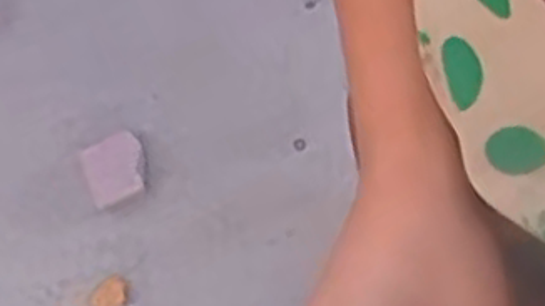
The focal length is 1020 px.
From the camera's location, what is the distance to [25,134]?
1596mm

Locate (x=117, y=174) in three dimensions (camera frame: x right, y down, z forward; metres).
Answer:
(-0.228, 0.032, 1.533)

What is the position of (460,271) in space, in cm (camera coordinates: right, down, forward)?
(6.8, 4.3, 36.3)

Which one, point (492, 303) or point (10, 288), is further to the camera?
point (10, 288)

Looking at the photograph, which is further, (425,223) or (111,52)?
(111,52)

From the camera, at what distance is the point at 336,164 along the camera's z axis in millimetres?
1550

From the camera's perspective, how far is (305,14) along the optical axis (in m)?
1.584

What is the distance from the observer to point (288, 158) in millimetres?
1554

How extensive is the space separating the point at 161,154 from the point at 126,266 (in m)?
0.175

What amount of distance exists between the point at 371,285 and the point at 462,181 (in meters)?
0.051

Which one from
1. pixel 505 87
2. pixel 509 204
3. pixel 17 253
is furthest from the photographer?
pixel 17 253

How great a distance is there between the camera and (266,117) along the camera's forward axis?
1.564m

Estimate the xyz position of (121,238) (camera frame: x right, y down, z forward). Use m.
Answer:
(-0.223, 0.126, 1.536)

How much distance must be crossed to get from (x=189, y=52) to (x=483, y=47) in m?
1.326

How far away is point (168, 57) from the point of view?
1611 mm

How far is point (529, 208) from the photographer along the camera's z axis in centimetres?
33.1

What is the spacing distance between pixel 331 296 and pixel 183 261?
1170 millimetres

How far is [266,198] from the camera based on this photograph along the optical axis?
61.02 inches

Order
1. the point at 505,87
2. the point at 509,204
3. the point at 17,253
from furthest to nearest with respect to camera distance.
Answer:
the point at 17,253 > the point at 509,204 > the point at 505,87

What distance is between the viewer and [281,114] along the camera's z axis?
1562 millimetres

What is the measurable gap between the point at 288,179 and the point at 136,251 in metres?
0.249

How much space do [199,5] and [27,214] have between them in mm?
415

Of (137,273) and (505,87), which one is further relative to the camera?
(137,273)
